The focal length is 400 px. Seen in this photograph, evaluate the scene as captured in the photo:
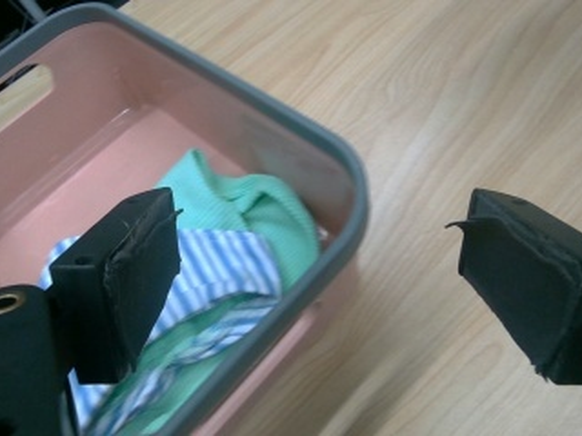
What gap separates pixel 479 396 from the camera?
0.188 metres

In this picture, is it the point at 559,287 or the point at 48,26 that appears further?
the point at 48,26

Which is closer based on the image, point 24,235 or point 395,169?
point 395,169

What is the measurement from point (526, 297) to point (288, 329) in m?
0.086

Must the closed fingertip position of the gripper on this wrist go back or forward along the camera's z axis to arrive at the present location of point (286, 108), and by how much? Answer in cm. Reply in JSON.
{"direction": "forward", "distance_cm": 7.2}

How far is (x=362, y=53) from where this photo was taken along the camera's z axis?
0.317 m

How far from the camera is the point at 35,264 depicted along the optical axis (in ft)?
0.913

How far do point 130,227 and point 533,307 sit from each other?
0.085 m

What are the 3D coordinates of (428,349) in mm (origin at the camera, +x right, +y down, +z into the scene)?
(71, 68, 203)

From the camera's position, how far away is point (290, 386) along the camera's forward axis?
0.208m

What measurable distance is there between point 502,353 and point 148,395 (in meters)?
0.177

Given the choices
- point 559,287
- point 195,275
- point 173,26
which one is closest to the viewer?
point 559,287

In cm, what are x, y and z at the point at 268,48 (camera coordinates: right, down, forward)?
(-2.0, -14.9, 34.5)

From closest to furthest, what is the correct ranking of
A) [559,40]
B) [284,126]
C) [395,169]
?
[284,126] → [395,169] → [559,40]

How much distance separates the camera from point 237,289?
0.203m

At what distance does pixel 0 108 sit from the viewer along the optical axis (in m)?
0.274

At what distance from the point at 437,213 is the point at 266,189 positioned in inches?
4.08

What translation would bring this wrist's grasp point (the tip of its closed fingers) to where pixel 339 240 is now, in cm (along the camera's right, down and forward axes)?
(0.8, 0.6, 3.2)

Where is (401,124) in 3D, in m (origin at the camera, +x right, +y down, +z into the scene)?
(0.077, -0.065, 0.275)

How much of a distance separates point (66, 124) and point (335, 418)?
28.6 centimetres

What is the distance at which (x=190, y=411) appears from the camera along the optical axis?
0.125m

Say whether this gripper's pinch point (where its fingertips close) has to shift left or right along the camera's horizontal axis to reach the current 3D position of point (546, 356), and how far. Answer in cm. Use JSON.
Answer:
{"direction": "right", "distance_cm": 3.9}

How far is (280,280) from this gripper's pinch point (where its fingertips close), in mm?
116

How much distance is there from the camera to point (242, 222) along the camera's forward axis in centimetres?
24.0

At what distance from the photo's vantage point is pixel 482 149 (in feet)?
0.823

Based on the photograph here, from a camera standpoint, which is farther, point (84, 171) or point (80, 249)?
point (84, 171)

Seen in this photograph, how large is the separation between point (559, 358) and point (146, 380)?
18.1cm
